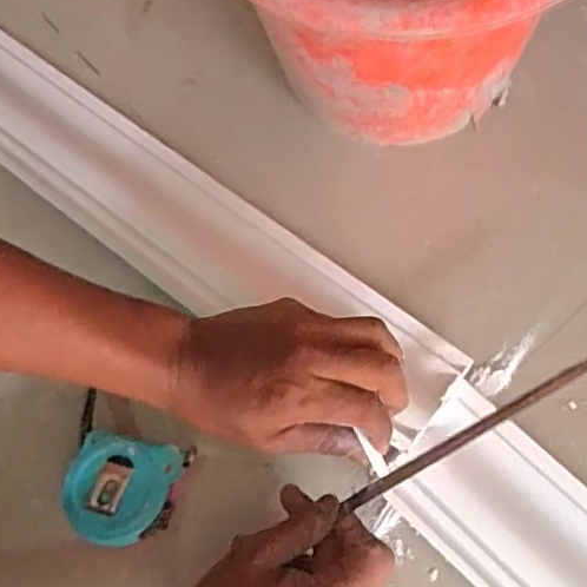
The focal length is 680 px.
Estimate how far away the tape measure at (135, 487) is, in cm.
42.4
